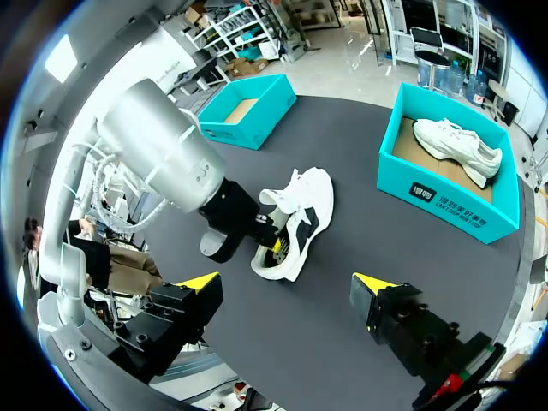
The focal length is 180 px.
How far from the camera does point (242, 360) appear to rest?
1.217 feet

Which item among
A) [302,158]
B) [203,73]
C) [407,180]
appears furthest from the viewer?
[203,73]

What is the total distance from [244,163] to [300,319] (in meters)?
0.530

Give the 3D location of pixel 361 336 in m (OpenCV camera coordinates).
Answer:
(0.165, 0.278, 0.303)

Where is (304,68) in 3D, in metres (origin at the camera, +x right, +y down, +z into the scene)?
(0.269, -2.253, 2.181)

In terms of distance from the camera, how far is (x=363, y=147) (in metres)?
0.464

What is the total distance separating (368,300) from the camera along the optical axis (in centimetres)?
8.7

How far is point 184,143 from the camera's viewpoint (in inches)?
6.69

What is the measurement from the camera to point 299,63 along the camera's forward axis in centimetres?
230.8

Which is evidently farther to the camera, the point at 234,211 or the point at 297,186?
the point at 297,186

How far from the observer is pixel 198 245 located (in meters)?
0.575

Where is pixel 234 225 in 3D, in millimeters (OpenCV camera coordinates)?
(-76, 21, 251)

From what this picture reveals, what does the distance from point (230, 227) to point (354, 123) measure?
498 millimetres

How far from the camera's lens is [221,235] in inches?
9.90

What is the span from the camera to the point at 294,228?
14.52 inches

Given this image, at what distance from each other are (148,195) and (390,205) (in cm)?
146.4

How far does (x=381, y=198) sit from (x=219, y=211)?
0.364m

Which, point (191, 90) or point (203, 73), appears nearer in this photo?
point (203, 73)

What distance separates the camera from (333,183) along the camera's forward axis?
463 mm

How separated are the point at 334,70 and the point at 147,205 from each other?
2.695 metres

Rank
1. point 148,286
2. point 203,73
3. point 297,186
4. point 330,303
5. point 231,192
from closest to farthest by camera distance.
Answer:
point 231,192 < point 330,303 < point 297,186 < point 148,286 < point 203,73

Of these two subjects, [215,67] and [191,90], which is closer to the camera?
[215,67]

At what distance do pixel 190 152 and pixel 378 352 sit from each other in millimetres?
504
